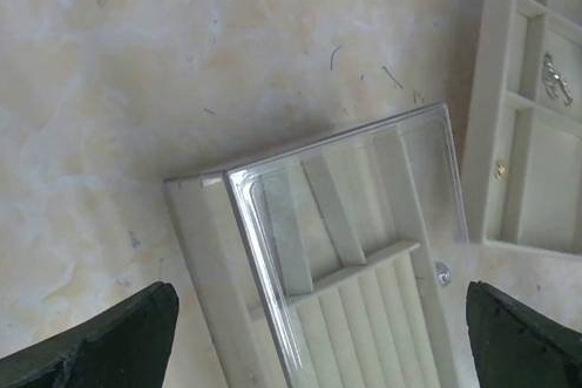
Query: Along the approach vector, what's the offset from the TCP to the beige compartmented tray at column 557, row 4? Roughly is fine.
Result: 32 cm
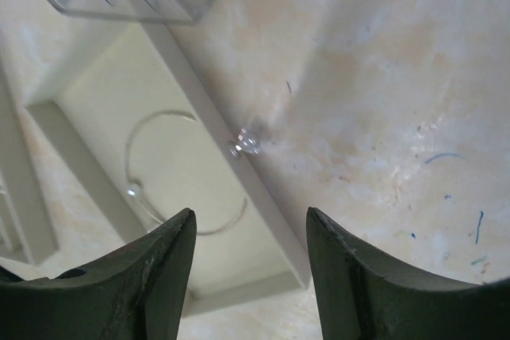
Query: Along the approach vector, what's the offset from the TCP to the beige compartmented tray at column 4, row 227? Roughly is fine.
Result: 8 cm
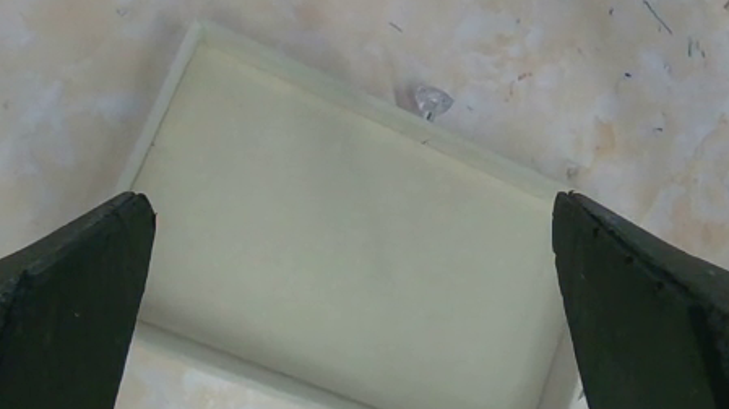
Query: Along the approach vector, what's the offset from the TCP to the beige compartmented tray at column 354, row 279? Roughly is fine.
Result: 7 cm
